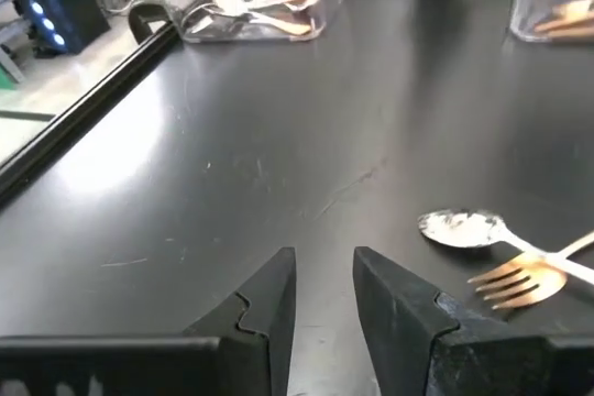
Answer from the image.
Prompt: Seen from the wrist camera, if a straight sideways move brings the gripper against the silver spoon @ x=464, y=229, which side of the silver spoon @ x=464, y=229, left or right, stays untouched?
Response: Right.

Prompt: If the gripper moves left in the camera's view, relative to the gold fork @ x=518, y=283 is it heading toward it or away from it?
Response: Away from it.

